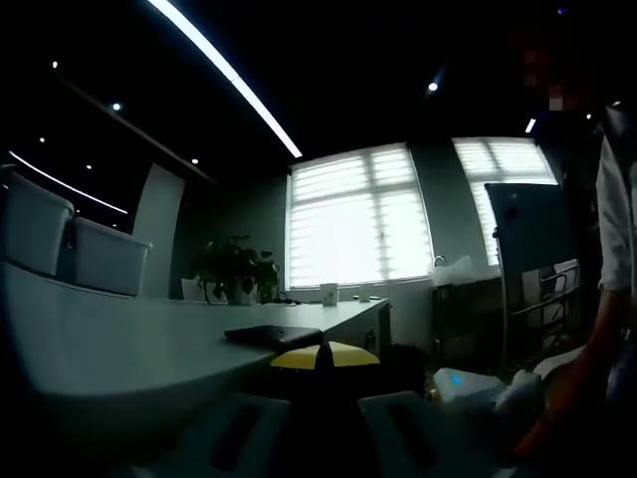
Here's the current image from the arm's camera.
Input: What's the depth of the point at <325, 159> in this frame in cm?
Output: Roughly 291 centimeters
Input: From this vantage point, how far off is the point at <377, 285> in cm?
Output: Roughly 218 centimeters
Input: What's the camera depth reading for the point at <375, 154> in cm?
Output: Roughly 267 centimeters
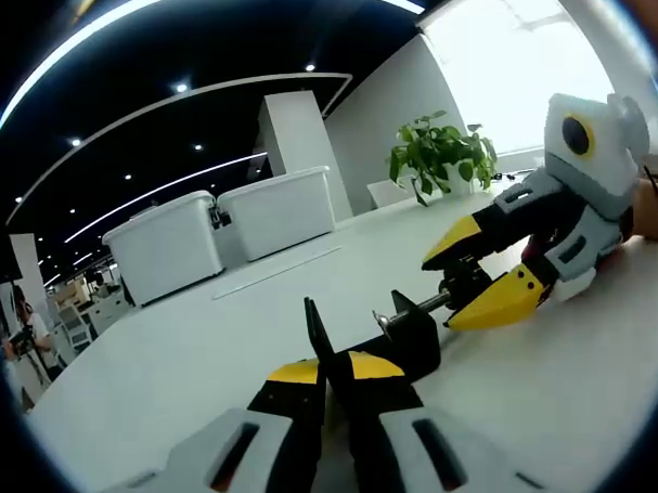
Input: What's the depth of the point at <145, 222> in this frame in cm?
Output: Roughly 54 centimeters
Input: From this vantage point, how far off is the point at <433, 266> in cm?
Output: Roughly 14 centimeters
Input: What's the camera depth reading for the point at <145, 274> in cm?
Output: Roughly 56 centimeters
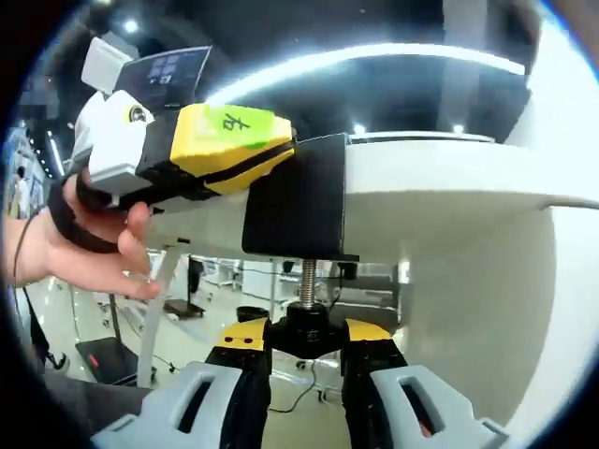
Input: What's the depth of the point at <255, 380> in this frame in cm?
Output: Roughly 5 centimeters
Input: From this vantage point, how far off is the point at <284, 197> in cm?
Output: Roughly 8 centimeters
Input: What's the camera depth reading for the point at <185, 283> in cm?
Output: Roughly 172 centimeters
